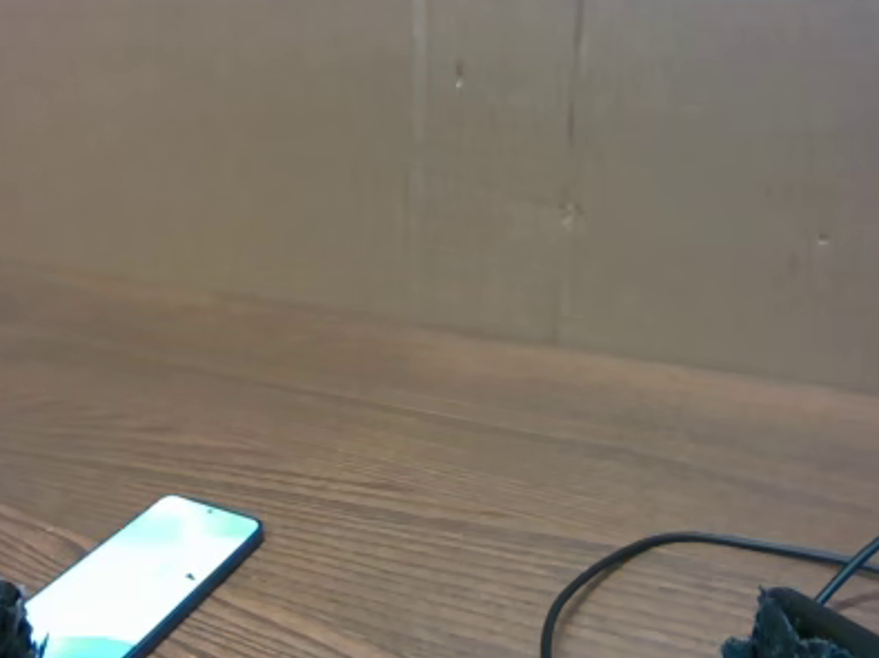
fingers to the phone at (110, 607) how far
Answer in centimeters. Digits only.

30.6

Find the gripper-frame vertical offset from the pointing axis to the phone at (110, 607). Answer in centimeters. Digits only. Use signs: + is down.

18.6

